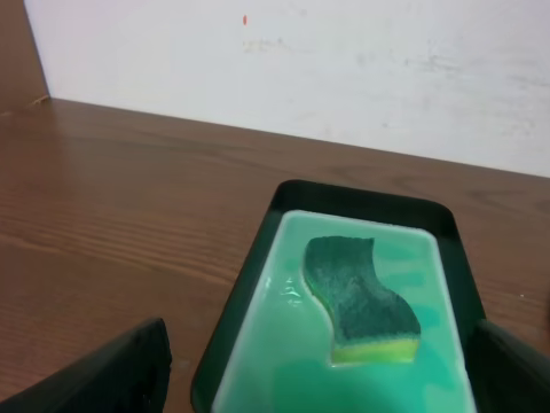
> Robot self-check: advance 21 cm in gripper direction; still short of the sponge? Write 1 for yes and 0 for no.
0
